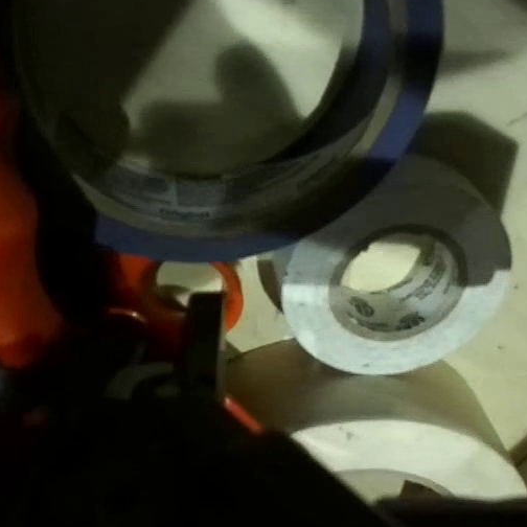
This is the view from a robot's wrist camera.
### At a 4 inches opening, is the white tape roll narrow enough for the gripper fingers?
Yes.

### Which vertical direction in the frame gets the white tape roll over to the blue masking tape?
Up.

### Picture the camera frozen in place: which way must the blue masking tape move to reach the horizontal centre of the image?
Left.

